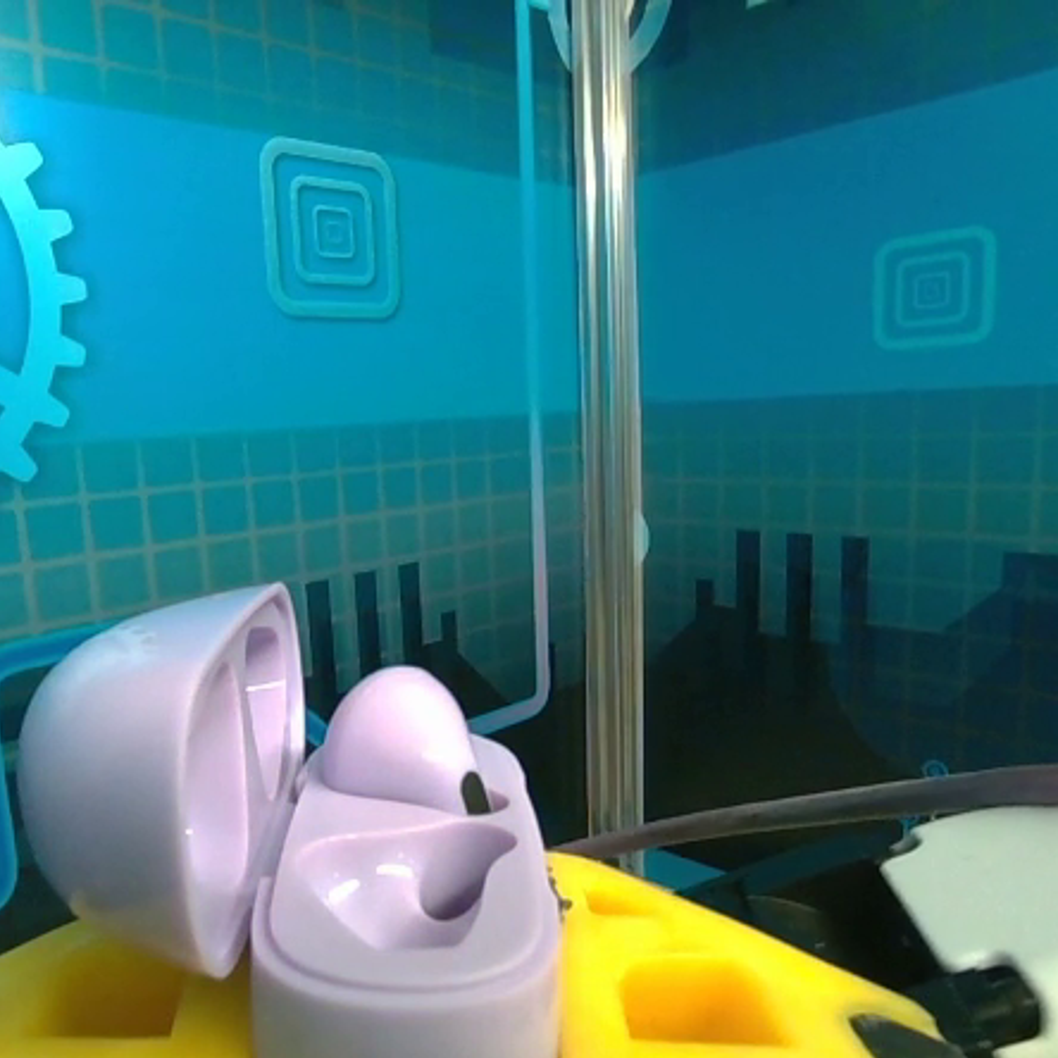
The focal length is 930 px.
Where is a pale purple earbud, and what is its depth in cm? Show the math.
Pixel: (399, 737)
Endpoints: (331, 721), (470, 747)
Size in the image = sqrt((470 - 331)^2 + (747 - 721)^2) = 141 px
True size: about 1.2 cm
Depth = focal length * true size / size in the image = 930 * 1.2 / 141 = 7.9 cm
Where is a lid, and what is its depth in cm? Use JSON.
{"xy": [165, 732], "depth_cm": 5.6}
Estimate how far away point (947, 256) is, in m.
0.618
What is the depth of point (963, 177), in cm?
60.5
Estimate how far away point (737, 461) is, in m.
0.754
